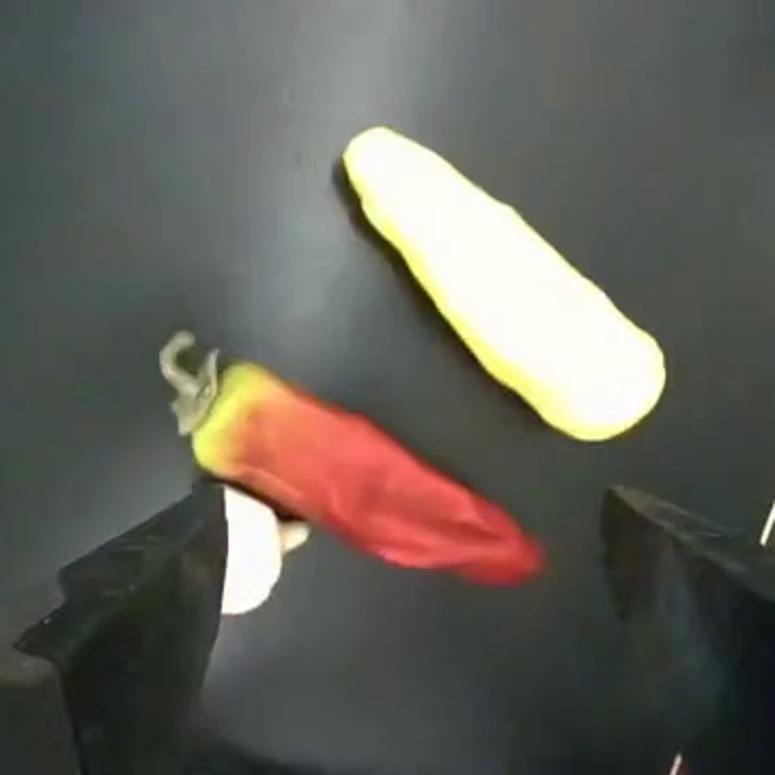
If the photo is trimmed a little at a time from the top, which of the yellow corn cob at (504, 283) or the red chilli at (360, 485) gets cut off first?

the yellow corn cob

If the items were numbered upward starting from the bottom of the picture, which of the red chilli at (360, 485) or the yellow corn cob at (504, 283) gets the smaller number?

the red chilli

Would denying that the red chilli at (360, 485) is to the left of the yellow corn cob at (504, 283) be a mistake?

yes

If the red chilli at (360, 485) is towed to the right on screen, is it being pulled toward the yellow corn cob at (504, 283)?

yes

